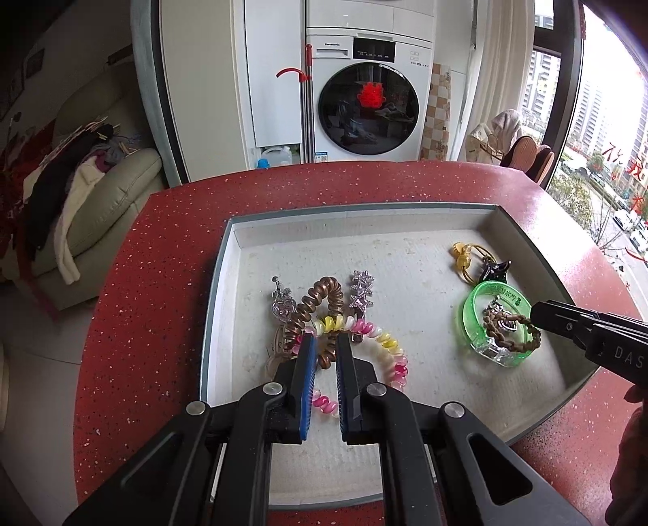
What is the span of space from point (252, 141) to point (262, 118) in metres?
0.138

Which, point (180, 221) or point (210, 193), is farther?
point (210, 193)

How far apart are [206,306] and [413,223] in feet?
0.679

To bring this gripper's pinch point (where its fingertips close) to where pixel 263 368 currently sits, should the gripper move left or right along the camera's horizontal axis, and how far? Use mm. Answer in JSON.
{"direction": "left", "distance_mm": 41}

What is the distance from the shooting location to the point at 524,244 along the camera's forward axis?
20.0cm

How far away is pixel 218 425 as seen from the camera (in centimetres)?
6.4

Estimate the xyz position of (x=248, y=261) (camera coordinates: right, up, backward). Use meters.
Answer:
(-0.069, 0.013, -0.214)

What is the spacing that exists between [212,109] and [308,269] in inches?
32.61

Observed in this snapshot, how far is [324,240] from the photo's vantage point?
230 millimetres

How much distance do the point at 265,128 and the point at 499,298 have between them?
120.9 cm

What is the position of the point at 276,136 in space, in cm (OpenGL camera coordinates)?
(-25.0, 69.0, -107.4)

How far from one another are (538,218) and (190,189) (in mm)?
550

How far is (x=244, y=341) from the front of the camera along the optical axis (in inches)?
6.47

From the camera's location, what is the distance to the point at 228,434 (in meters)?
0.063

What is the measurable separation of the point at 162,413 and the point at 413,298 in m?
0.208

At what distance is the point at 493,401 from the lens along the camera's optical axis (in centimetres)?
12.9

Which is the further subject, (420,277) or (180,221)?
(180,221)

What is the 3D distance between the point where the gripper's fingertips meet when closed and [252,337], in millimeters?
63

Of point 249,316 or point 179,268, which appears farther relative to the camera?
point 179,268

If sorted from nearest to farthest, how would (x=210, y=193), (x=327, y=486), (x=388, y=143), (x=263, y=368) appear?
(x=327, y=486) → (x=263, y=368) → (x=210, y=193) → (x=388, y=143)

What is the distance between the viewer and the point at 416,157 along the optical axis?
1.214m

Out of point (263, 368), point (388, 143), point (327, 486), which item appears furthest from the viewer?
point (388, 143)

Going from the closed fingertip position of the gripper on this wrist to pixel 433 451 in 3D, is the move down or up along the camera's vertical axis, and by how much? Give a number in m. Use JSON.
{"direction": "down", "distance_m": 0.021}

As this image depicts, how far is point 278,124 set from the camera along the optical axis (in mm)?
1026

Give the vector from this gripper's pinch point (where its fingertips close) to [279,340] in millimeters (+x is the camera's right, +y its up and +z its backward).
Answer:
(-32, -8, -33)

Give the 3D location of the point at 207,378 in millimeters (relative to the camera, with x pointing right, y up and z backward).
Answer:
(-66, -56, -119)

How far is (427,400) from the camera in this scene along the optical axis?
0.445ft
